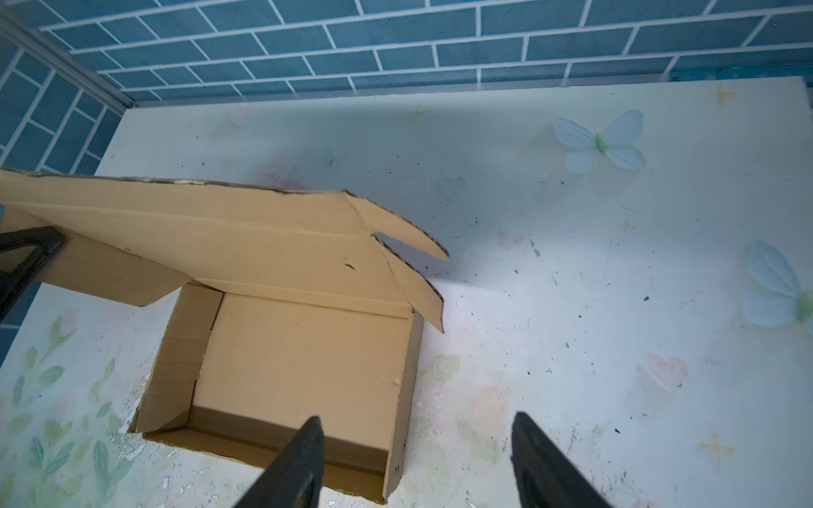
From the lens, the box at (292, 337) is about 15 in away.
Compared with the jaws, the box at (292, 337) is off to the left.
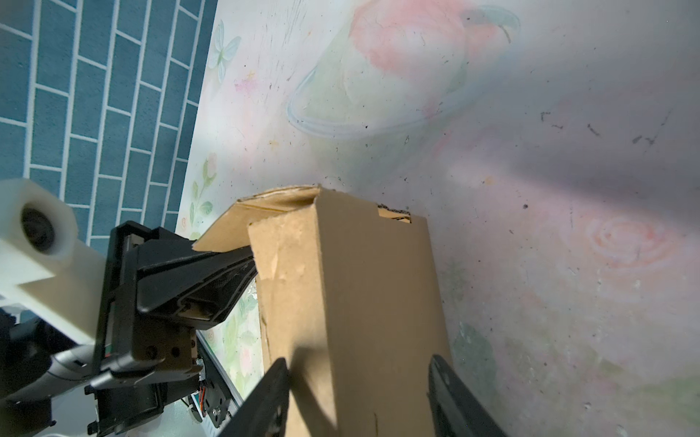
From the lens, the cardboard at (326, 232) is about 4 in away.
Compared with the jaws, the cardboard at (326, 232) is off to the left.
